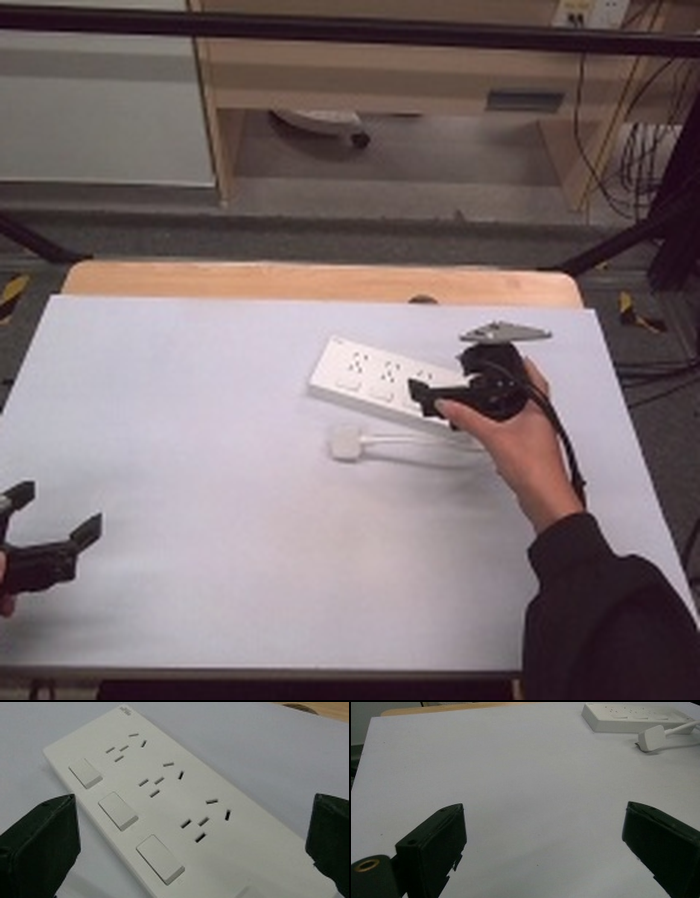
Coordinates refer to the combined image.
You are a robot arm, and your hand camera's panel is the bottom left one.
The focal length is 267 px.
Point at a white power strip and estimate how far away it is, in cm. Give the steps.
Pixel: (174, 825)
Edge pixels: (135, 872), (238, 790)
Span in the image = √((238 − 135)² + (872 − 790)²) = 132 px
Real span ≈ 8.4 cm
Depth = focal length × real span ÷ span in the image = 267 × 8.4 ÷ 132 = 17.0 cm
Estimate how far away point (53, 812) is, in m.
0.08
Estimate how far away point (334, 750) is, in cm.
22.3
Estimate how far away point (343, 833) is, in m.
0.08
